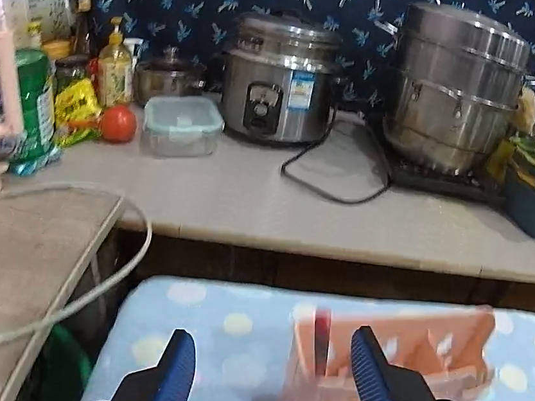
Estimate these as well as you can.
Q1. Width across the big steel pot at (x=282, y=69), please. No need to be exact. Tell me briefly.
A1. About 22 centimeters.

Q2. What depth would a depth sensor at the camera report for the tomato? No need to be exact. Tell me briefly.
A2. Roughly 72 centimeters from the viewpoint.

